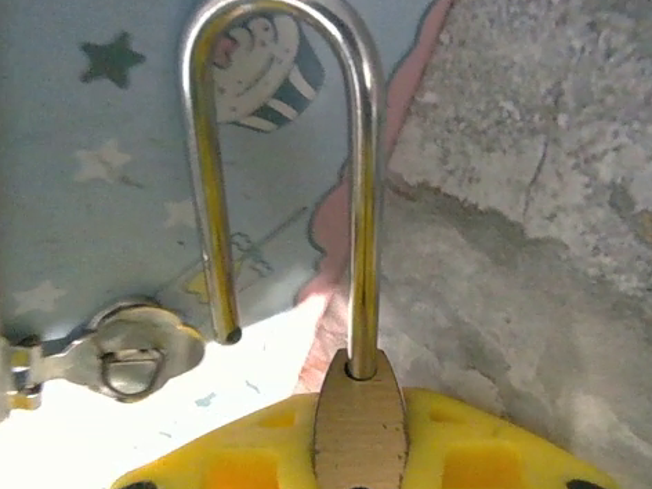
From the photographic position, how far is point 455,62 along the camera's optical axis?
78 mm

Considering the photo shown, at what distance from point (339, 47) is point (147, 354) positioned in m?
0.060

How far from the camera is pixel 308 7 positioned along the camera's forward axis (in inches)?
2.17

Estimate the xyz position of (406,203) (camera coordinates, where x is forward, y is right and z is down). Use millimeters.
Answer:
(92, 14, -7)

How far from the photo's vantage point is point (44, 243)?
6.9 cm

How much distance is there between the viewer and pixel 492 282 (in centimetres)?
7.9

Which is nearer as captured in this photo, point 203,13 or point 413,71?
point 203,13

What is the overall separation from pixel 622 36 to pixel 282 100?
0.136ft

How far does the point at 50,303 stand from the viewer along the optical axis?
75mm

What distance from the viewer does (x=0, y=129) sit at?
0.056 m

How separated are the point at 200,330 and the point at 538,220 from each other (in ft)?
0.190

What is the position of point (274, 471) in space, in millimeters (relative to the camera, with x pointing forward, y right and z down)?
(71, -7, 29)

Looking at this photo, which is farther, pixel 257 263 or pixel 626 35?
pixel 257 263

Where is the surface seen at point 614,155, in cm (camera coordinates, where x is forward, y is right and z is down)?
(6.1, 3.4, -1.0)

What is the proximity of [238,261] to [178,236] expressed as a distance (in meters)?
0.011

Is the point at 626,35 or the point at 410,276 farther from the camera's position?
the point at 410,276

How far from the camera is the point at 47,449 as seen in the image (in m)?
0.097

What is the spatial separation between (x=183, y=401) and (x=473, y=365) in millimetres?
56

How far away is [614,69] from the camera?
5.9 cm

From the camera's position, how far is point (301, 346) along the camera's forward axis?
0.381ft

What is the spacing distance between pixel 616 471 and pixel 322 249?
0.054m
